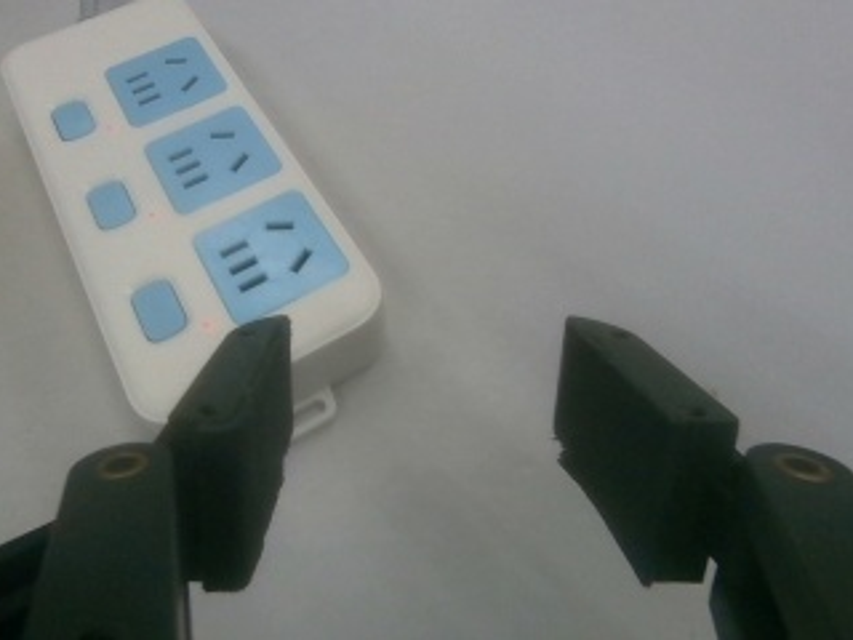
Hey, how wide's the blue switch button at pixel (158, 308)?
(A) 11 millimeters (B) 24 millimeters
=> (A)
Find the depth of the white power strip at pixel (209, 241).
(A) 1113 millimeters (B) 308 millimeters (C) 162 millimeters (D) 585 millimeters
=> (C)
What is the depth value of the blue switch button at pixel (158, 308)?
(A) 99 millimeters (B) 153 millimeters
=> (B)
